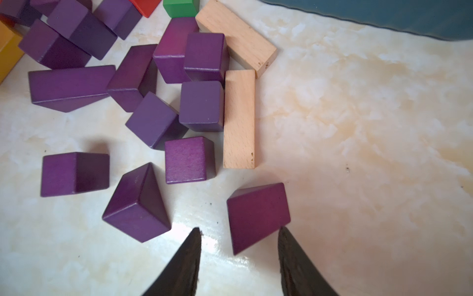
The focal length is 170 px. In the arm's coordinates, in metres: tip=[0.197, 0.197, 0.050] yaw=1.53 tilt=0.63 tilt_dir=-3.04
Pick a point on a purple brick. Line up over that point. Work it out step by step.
Purple brick: pixel (135, 213)
Spot straight below the gripper: (238, 236)
Offset right in the image ≈ -0.076 m
Offset up in the image ≈ 0.006 m
Image right, in the arm's axes = (cos(yaw), sin(yaw)) = (cos(1.53), sin(1.53)) = (0.041, 0.999)
Image up, in the arm's axes = (-sin(yaw), cos(yaw)) = (-0.999, 0.041)
Move = offset right × image right + offset up × image up = -0.076 × (0.041, 0.999) + 0.006 × (-0.999, 0.041) = (-0.009, -0.076) m
Goal = tip + move = (0.197, 0.197) + (-0.009, -0.076) = (0.188, 0.121) m
Distance to move = √((-0.009)² + (-0.076)²) = 0.077 m
Lined up before moving (within 0.02 m)? 0.077 ≥ 0.02, so no
